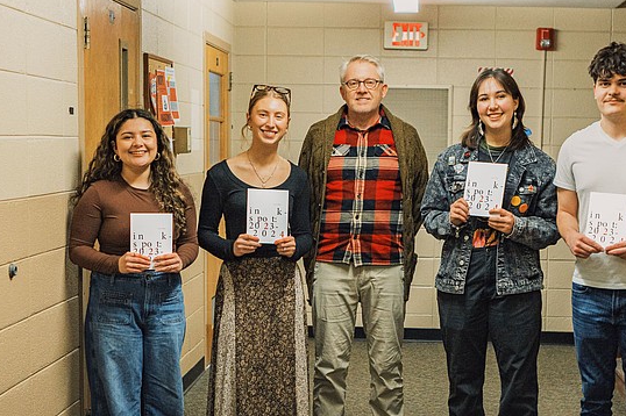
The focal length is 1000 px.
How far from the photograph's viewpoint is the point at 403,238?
3.87 m

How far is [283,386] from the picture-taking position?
363cm

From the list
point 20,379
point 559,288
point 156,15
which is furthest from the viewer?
point 559,288

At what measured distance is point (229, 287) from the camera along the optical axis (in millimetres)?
3615

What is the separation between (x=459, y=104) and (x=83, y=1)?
378 centimetres

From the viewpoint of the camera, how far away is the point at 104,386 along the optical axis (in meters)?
3.48

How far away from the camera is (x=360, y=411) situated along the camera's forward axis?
16.7 ft

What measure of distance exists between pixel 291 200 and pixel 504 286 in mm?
826

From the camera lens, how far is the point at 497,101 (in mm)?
3495

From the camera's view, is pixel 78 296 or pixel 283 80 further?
pixel 283 80

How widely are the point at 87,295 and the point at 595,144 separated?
1.95 meters

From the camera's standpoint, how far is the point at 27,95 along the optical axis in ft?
10.9

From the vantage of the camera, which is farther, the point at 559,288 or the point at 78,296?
the point at 559,288

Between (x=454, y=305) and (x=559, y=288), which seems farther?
(x=559, y=288)

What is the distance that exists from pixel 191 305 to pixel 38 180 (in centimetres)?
241

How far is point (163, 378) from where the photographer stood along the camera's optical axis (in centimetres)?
360

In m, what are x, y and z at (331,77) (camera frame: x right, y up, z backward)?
(0.13, 0.93, -7.21)

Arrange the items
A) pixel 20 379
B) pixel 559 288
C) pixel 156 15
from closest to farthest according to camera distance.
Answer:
pixel 20 379
pixel 156 15
pixel 559 288

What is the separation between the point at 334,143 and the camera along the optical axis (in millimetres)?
3821

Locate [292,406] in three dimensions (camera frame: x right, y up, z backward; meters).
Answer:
(-0.07, -0.72, -3.65)

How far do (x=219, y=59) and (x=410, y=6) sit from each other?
4.20 ft

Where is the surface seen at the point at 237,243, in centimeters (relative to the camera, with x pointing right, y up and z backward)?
(-26, -12, -353)

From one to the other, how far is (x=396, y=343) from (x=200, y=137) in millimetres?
2482
